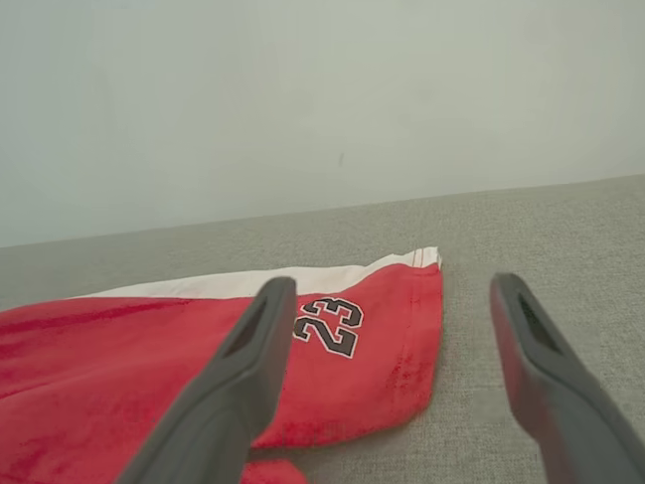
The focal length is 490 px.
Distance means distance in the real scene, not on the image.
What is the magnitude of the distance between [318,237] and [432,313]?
0.17 m

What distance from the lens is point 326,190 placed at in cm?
63.3

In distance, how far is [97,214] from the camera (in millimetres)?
733

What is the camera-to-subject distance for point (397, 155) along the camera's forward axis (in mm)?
592

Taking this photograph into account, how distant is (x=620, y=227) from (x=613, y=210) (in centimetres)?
3.1

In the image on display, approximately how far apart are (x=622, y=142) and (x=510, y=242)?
30.5cm

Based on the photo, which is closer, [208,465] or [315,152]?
[208,465]

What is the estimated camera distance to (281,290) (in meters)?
0.11

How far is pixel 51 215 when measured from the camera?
753 mm

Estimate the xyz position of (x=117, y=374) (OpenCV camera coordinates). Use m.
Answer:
(-0.092, 0.061, 0.238)

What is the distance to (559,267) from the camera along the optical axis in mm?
284

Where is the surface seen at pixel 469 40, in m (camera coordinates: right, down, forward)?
(0.158, -0.217, 0.518)

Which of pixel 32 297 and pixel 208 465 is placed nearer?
pixel 208 465

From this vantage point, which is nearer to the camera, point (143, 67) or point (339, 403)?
point (339, 403)

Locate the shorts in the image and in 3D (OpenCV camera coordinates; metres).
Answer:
[21,438], at (-0.121, 0.080, 0.213)

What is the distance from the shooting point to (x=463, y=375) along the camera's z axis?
22.8 cm

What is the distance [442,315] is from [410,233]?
0.429 feet

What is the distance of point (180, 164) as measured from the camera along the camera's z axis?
66.9 cm
